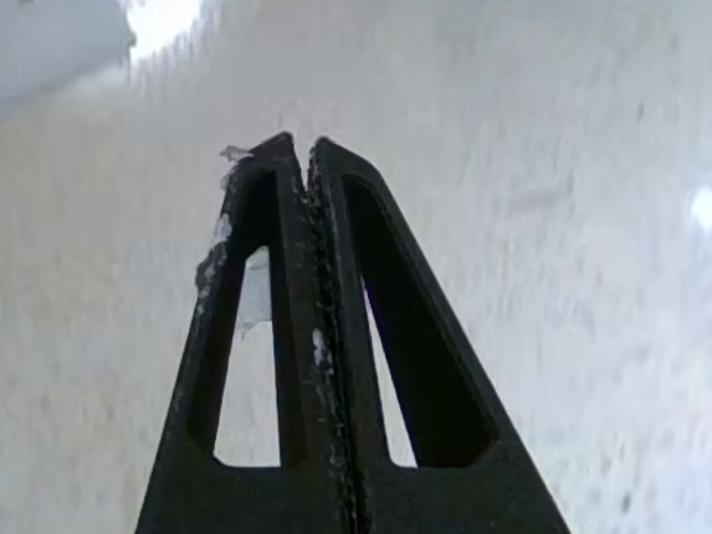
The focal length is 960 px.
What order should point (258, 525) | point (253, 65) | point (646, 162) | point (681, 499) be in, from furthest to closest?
point (253, 65)
point (646, 162)
point (681, 499)
point (258, 525)

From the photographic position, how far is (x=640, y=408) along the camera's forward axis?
11.45 inches

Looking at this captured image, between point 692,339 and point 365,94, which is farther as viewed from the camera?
point 365,94

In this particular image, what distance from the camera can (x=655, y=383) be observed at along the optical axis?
0.967 feet

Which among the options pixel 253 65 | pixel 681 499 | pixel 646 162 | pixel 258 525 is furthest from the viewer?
pixel 253 65

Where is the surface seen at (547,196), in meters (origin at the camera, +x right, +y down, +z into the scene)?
(0.066, -0.026, 0.348)

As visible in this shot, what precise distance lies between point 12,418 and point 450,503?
26.6 cm

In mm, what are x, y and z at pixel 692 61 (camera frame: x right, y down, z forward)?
(127, -80, 383)

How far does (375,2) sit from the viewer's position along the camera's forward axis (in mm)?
437

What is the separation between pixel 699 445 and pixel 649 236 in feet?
0.252

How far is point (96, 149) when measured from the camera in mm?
398

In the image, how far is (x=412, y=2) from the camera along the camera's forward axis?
0.435m

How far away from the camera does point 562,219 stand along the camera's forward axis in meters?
0.340

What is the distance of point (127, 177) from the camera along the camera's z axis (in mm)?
385

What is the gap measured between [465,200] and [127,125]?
0.154 meters

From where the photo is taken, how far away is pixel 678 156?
352 mm

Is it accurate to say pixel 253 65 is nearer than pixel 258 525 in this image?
No

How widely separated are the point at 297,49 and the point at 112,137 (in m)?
0.092

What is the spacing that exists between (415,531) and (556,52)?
345 mm

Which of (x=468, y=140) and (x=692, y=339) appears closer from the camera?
(x=692, y=339)

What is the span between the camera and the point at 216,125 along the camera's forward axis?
397 millimetres

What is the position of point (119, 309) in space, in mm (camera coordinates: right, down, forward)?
(-87, 15, 340)

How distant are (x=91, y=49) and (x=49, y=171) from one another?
3.21 inches
